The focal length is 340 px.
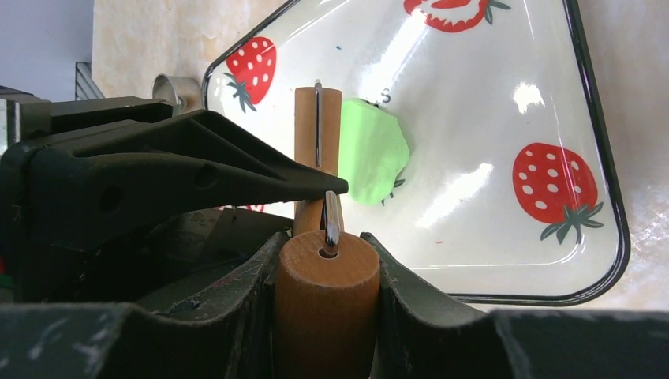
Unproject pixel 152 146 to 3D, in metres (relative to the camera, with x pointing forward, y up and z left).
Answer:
(0.113, 0.015, 0.061)

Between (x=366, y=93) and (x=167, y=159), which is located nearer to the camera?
(x=167, y=159)

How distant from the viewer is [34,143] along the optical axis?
0.075 metres

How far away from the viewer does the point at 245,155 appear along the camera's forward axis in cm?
14.7

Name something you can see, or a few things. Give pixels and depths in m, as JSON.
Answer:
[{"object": "strawberry tray", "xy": [473, 79], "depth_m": 0.224}, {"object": "dough", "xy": [375, 150], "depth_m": 0.278}, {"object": "little wooden roller", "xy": [317, 126], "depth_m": 0.207}]

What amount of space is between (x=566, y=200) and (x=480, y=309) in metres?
0.101

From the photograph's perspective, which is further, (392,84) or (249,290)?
(392,84)

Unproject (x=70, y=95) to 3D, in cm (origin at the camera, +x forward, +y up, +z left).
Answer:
(70.4, 20.0, 55.2)

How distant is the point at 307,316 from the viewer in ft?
0.297

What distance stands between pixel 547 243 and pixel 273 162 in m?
0.180

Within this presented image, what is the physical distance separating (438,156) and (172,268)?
192mm

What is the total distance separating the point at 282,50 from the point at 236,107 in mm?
94

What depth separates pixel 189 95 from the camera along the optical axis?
41.4 cm

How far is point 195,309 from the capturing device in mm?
67

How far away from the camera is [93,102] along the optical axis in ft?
0.379

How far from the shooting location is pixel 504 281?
9.43 inches

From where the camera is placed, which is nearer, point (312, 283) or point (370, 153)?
point (312, 283)

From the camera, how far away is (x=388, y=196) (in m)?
0.282
